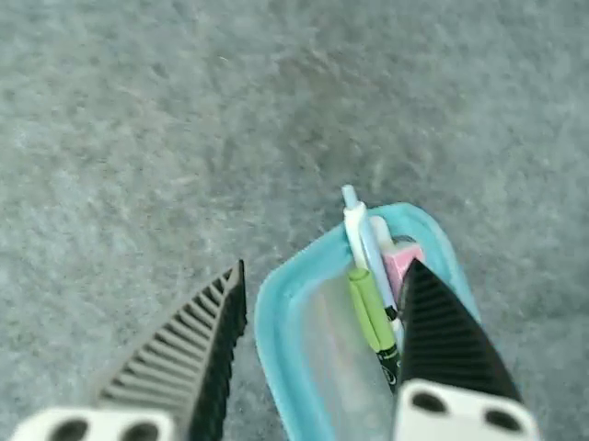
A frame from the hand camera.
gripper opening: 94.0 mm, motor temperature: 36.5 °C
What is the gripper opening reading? 94.0 mm
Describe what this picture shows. A two-fingered gripper is positioned over a light blue container holding pens and a pink and white item on a mottled grey surface.
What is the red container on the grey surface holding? The container is light blue, not red, and it holds some pens and a pink and white item.
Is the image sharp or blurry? Somewhat soft and blurry
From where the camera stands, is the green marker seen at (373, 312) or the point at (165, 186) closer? green marker seen at (373, 312)
